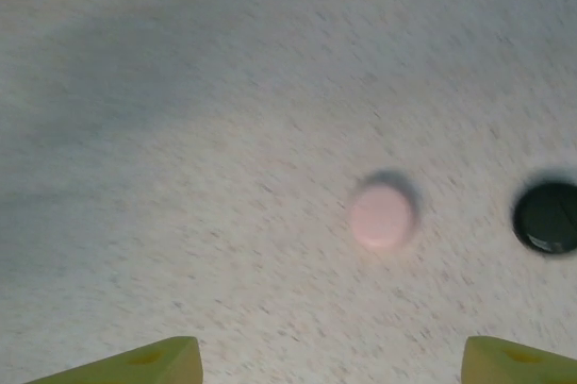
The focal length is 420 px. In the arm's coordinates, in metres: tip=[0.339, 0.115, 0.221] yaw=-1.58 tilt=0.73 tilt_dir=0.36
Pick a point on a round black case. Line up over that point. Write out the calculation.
Round black case: pixel (556, 217)
Spot straight below the gripper: (422, 313)
Gap right in the picture ≈ 0.085 m
Gap up in the picture ≈ 0.058 m
Picture right, in the arm's axes = (cos(yaw), sin(yaw)) = (cos(-1.58), sin(-1.58)) = (-0.009, -1.000)
Picture up, in the arm's axes = (-sin(yaw), cos(yaw)) = (1.000, -0.009)
Move = gap right × picture right + gap up × picture up = 0.085 × (-0.009, -1.000) + 0.058 × (1.000, -0.009) = (0.057, -0.086) m
Target = tip + move = (0.339, 0.115) + (0.057, -0.086) = (0.396, 0.029) m
Length of the move = √(0.057² + (-0.086)²) = 0.103 m
Lined up before the move (within 0.02 m)? 0.103 ≥ 0.02, so no
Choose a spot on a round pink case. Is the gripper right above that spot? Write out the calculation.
Round pink case: pixel (382, 215)
Spot straight below the gripper: (422, 313)
Gap right in the picture ≈ -0.022 m
Gap up in the picture ≈ 0.066 m
Picture right, in the arm's axes = (cos(yaw), sin(yaw)) = (cos(-1.58), sin(-1.58)) = (-0.009, -1.000)
Picture up, in the arm's axes = (-sin(yaw), cos(yaw)) = (1.000, -0.009)
Move = gap right × picture right + gap up × picture up = -0.022 × (-0.009, -1.000) + 0.066 × (1.000, -0.009) = (0.066, 0.021) m
Target = tip + move = (0.339, 0.115) + (0.066, 0.021) = (0.405, 0.136) m
Length of the move = √(0.066² + 0.021²) = 0.069 m
Lined up (within 0.02 m)? 0.069 ≥ 0.02, so no
